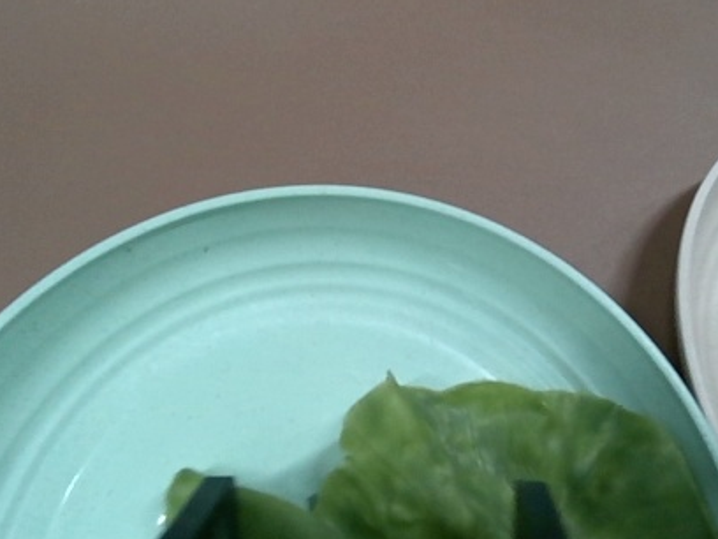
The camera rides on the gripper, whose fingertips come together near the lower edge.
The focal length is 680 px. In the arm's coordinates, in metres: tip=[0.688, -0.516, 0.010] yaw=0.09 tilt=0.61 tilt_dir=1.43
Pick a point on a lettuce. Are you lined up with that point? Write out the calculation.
Lettuce: at (465, 529)
Where the gripper would land if lowered vertically: (374, 529)
Gap right in the picture ≈ 0.019 m
Gap up in the picture ≈ -0.002 m
Picture right, in the arm's axes = (cos(yaw), sin(yaw)) = (cos(0.09), sin(0.09)) = (0.996, 0.090)
Picture up, in the arm's axes = (-sin(yaw), cos(yaw)) = (-0.090, 0.996)
Move = gap right × picture right + gap up × picture up = 0.019 × (0.996, 0.090) + (-0.002) × (-0.090, 0.996) = (0.019, 0.000) m
New position = tip + move = (0.688, -0.516) + (0.019, 0.000) = (0.707, -0.516) m
Distance to move = √(0.019² + 0.000²) = 0.019 m
Lined up (within 0.02 m)? 0.019 < 0.02, so yes
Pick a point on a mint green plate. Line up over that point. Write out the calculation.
Mint green plate: at (254, 353)
Where the gripper would land if lowered vertically: (374, 529)
Gap right in the picture ≈ -0.033 m
Gap up in the picture ≈ 0.046 m
Picture right, in the arm's axes = (cos(yaw), sin(yaw)) = (cos(0.09), sin(0.09)) = (0.996, 0.090)
Picture up, in the arm's axes = (-sin(yaw), cos(yaw)) = (-0.090, 0.996)
Move = gap right × picture right + gap up × picture up = -0.033 × (0.996, 0.090) + 0.046 × (-0.090, 0.996) = (-0.037, 0.043) m
New position = tip + move = (0.688, -0.516) + (-0.037, 0.043) = (0.651, -0.473) m
Distance to move = √((-0.037)² + 0.043²) = 0.057 m
Lined up before moving (within 0.02 m)? 0.057 ≥ 0.02, so no
